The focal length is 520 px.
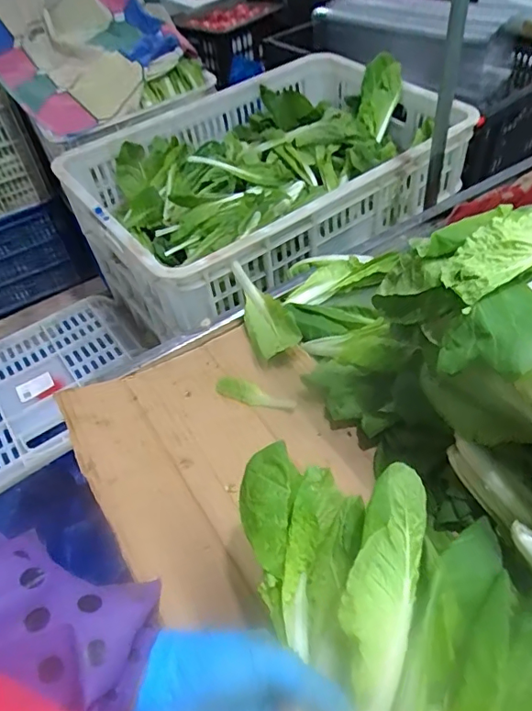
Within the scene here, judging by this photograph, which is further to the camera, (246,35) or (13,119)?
(246,35)

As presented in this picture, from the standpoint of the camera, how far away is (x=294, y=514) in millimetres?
341

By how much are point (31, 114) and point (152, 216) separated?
0.55 m

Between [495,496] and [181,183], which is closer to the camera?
[495,496]

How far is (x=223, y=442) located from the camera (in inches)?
21.64

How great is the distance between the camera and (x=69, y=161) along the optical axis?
872mm

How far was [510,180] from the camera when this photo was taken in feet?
2.55

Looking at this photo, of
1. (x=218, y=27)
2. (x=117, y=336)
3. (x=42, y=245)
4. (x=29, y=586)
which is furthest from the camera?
(x=218, y=27)

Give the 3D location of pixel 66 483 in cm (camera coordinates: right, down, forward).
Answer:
(-33.2, 21.5, 86.8)

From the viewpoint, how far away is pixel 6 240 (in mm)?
1502

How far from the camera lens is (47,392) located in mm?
877

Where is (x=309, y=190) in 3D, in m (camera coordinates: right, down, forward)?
(0.072, -0.272, 0.861)

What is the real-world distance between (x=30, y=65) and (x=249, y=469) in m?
1.23

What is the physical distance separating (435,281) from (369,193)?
1.364 ft

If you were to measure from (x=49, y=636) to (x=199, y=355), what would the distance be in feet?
1.27

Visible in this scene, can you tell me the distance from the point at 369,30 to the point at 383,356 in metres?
0.99

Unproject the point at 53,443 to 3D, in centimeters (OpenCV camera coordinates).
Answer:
(-31.9, 13.3, 78.4)

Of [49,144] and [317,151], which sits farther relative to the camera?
[49,144]

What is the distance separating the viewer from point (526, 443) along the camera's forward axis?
0.39 meters

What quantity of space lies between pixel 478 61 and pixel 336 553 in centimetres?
104.3

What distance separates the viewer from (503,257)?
37.8 centimetres

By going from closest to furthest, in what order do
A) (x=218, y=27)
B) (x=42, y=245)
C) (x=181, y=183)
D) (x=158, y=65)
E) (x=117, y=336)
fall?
(x=181, y=183) → (x=117, y=336) → (x=158, y=65) → (x=42, y=245) → (x=218, y=27)

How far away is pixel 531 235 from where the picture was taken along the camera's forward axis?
384 mm
